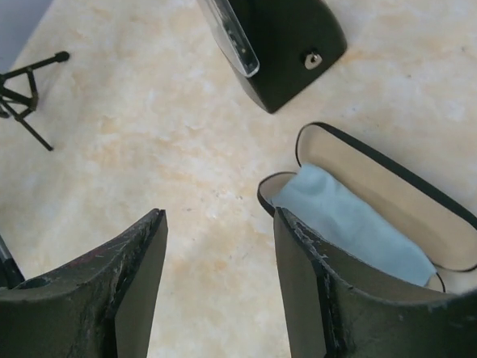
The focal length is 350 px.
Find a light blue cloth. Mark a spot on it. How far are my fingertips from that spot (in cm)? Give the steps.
Where the fingertips would meet: pixel (219, 214), depth ≈ 14.9 cm
Light blue cloth: pixel (313, 196), depth ≈ 31.1 cm
Forward = object depth - fingertip depth = 31.1 - 14.9 = 16.2 cm
Right of the fingertips ≈ 7.9 cm
Down from the fingertips ≈ 0.6 cm
Total distance = √(forward² + right² + down²) = √(16.2² + 7.9² + 0.6²) = 18.0 cm
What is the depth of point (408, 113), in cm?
30.7
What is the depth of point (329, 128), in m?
0.289
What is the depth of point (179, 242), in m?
0.383
